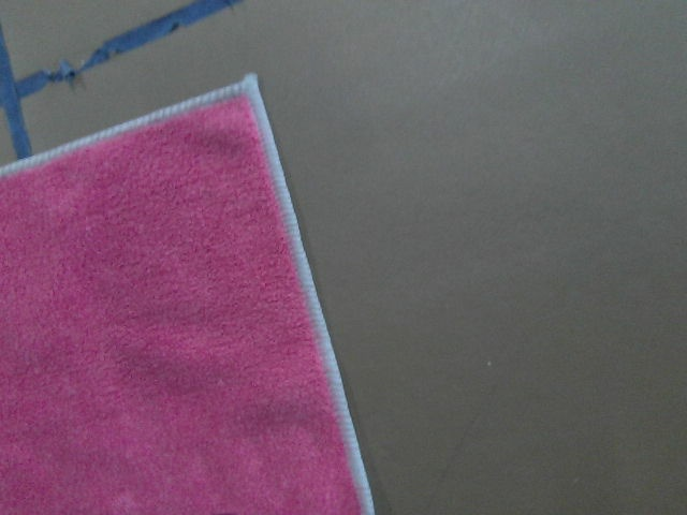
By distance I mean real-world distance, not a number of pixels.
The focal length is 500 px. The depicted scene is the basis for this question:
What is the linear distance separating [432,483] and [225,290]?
12.4 centimetres

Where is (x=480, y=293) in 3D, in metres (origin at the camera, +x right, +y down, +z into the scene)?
(0.057, 0.016, 0.211)

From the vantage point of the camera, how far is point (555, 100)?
8.20 inches

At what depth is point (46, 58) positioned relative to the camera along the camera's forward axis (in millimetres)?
258

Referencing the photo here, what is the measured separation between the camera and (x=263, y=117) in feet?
0.761

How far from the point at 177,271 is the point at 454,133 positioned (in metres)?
0.142

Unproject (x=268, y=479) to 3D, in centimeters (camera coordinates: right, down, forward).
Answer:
(-3.4, 10.1, 22.3)

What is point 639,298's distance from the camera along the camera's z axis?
0.653 feet

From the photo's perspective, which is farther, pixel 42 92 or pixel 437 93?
pixel 42 92

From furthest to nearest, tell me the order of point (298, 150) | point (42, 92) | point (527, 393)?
point (42, 92), point (298, 150), point (527, 393)

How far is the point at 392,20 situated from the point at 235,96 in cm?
8.0

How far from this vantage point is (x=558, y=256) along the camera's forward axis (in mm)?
205

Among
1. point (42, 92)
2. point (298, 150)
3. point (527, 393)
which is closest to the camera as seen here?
point (527, 393)

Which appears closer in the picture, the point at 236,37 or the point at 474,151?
the point at 474,151

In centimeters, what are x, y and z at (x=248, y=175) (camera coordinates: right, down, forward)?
(-4.5, -3.7, 23.1)

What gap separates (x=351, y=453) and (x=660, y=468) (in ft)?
0.407

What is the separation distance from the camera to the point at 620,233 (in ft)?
0.660

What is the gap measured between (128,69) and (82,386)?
0.159 meters

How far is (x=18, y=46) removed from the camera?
0.858 ft

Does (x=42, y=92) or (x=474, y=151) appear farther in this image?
(x=42, y=92)

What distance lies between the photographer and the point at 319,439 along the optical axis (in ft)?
0.722

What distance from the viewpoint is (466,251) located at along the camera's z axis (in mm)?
212

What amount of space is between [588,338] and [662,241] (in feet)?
0.159
